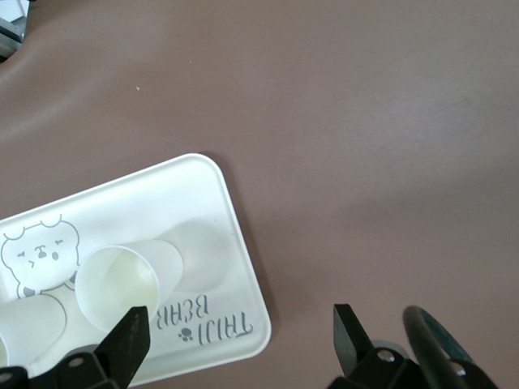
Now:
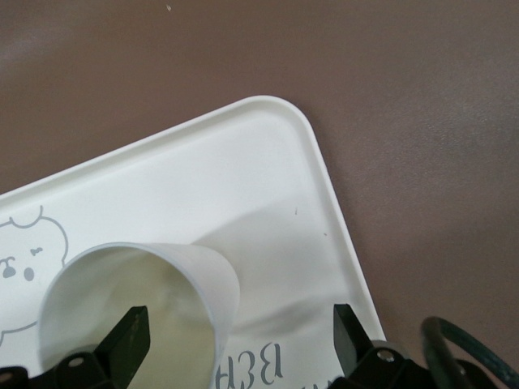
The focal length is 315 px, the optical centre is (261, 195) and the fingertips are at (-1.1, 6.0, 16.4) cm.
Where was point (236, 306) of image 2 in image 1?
[180, 274]
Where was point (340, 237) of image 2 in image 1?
[238, 237]
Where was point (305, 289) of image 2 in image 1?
[220, 265]
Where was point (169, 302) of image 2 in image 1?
[141, 272]
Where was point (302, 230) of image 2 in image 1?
[218, 231]
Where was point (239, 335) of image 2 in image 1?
[183, 291]
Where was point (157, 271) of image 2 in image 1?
[134, 257]
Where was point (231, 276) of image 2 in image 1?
[176, 257]
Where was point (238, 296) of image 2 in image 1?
[181, 268]
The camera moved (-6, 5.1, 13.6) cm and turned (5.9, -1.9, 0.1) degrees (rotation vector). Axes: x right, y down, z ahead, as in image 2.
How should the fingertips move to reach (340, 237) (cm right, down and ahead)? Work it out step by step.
In image 1: (238, 237)
Lens distortion: small
Without the rotation = (238, 237) rotated by (-5.9, 1.9, -0.1) degrees = (248, 271)
Shift in x = 248 - 340 = -92 px
Pixels from centre = 248 - 261 = -13 px
Depth = (focal length * move right - pixels from centre * move ahead) / shift = (315 * (-6) - (-13) * 13.6) / (-92) = (-1890 - (-176.8)) / (-92) = -1713.2 / (-92) = 18.6 cm
Right of the camera = (x - centre x) * depth / focal length = (340 - 261) * 18.6 / 315 = 4.7 cm
Down from the camera = (y - centre y) * depth / focal length = (237 - 195) * 18.6 / 315 = 2.5 cm
From the fingertips = (right, down, depth) - fingertips = (4.7, 2.5, 18.6) - (-1.1, 6.0, 16.4) = (5.8, -3.5, 2.2) cm
Between the fingers? no
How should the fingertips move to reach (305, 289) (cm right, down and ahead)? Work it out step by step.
In image 1: (220, 265)
Lens distortion: small
Without the rotation = (220, 265) rotated by (-5.9, 1.9, -0.1) degrees = (230, 300)
Shift in x = 230 - 305 = -75 px
Pixels from centre = 230 - 261 = -31 px
Depth = (focal length * move right - pixels from centre * move ahead) / shift = (315 * (-6) - (-31) * 13.6) / (-75) = (-1890 - (-421.6)) / (-75) = -1468.4 / (-75) = 19.6 cm
Right of the camera = (x - centre x) * depth / focal length = (305 - 261) * 19.6 / 315 = 2.7 cm
Down from the camera = (y - centre y) * depth / focal length = (289 - 195) * 19.6 / 315 = 5.8 cm
From the fingertips = (right, down, depth) - fingertips = (2.7, 5.8, 19.6) - (-1.1, 6.0, 16.4) = (3.8, -0.2, 3.2) cm
Between the fingers? no
